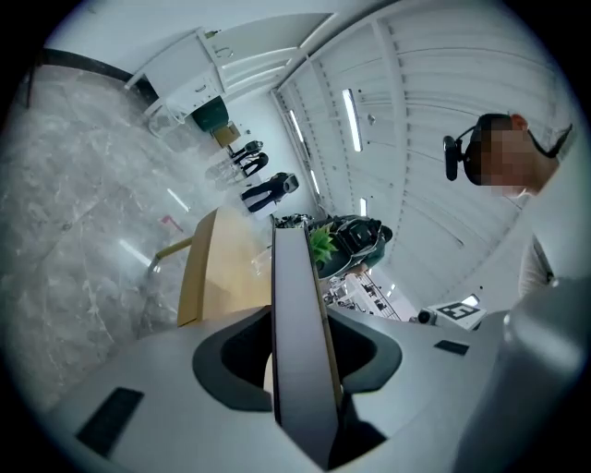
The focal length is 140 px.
distance camera to pixel column 238, row 237: 0.5 m
distance camera to pixel column 389, row 150: 2.0 m
distance camera to pixel column 345, row 149: 3.2 m
